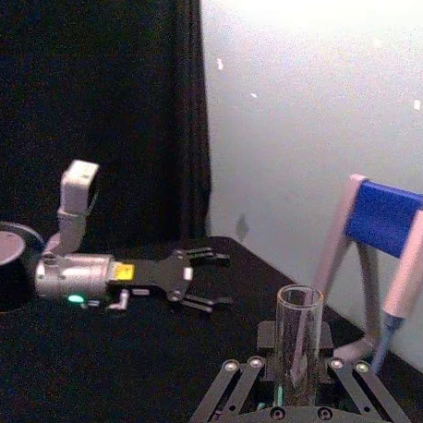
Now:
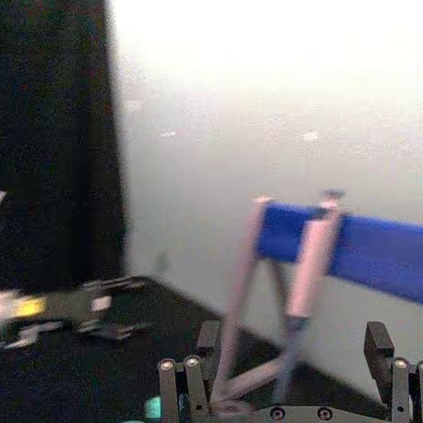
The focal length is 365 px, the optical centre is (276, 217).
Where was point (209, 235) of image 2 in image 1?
[291, 205]
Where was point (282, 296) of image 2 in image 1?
[368, 278]
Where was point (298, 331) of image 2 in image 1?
[393, 330]
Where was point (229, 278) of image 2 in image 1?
[310, 251]
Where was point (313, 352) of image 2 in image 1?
[397, 339]
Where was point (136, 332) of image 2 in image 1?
[221, 307]
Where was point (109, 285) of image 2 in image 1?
[194, 255]
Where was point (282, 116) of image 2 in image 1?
[381, 81]
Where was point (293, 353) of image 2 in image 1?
[383, 351]
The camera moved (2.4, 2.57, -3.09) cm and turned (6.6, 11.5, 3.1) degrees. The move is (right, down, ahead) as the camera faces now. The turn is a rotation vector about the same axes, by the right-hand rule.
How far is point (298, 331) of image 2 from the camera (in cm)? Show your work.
Same point in image 1: (393, 330)
Lens distortion: small
With the camera's turn undone = (393, 330) rotated by (-6.6, -11.5, -3.1) degrees = (326, 367)
Disparity in y = 367 - 331 = 36 px
Pixels from centre = 367 - 217 = 150 px
Depth = (focal length * move down - pixels from centre * move ahead) / disparity = (365 * 2.57 - 150 * (-3.09)) / 36 = (938.05 - (-463.5)) / 36 = 1401.55 / 36 = 38.9 cm
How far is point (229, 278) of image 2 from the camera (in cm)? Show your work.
Same point in image 1: (310, 251)
Lens distortion: small
With the camera's turn undone = (310, 251) rotated by (-6.6, -11.5, -3.1) degrees = (239, 294)
Disparity in y = 294 - 278 = 16 px
Pixels from centre = 294 - 217 = 77 px
Depth = (focal length * move down - pixels from centre * move ahead) / disparity = (365 * 2.57 - 77 * (-3.09)) / 16 = (938.05 - (-237.93)) / 16 = 1175.98 / 16 = 73.5 cm
